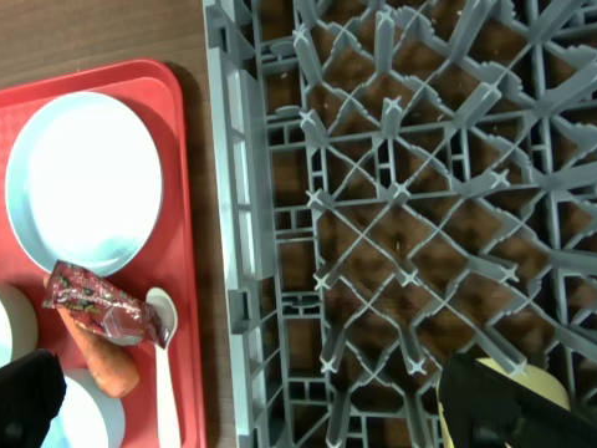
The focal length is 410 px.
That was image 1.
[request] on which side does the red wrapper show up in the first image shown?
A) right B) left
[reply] B
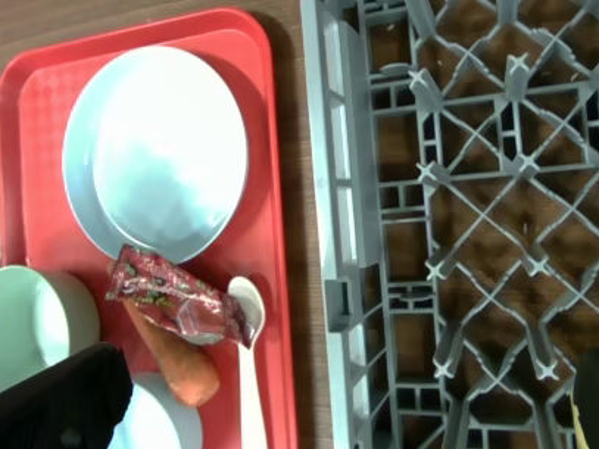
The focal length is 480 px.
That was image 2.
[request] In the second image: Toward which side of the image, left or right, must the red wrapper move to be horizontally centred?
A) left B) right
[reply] B
